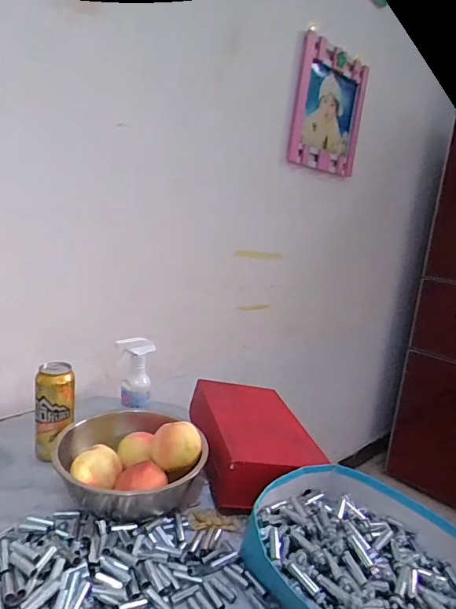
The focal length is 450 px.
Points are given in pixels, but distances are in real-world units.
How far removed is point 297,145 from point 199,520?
3.554 feet

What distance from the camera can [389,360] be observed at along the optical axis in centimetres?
206.2

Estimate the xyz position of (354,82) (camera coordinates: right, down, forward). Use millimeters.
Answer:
(397, -699, 1401)

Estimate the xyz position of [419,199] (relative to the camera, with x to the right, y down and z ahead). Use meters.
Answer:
(0.814, -0.446, 1.893)

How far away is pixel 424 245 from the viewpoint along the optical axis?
73.63 inches

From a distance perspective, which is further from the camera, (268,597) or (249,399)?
(249,399)

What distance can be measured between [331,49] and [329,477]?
1214 millimetres

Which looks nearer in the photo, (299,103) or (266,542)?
(266,542)

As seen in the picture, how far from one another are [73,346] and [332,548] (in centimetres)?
75.0

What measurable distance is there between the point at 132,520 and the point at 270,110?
44.56 inches

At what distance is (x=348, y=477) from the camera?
69.4cm

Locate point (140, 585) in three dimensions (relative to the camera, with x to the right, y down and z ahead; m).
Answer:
(-0.108, 0.345, 0.547)

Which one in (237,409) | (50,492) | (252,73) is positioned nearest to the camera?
(50,492)

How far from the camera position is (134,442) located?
735 millimetres

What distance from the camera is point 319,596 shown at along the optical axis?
0.495m

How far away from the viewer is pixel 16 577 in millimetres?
504

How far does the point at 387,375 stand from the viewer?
6.817ft

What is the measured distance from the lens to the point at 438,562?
0.604 meters

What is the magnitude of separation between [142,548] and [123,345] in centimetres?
38.9

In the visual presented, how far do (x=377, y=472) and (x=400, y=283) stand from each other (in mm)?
1001

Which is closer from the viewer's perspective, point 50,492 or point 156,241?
point 50,492

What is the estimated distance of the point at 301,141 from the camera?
1.351m

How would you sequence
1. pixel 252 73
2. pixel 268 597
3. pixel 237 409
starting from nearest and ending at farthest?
pixel 268 597, pixel 237 409, pixel 252 73
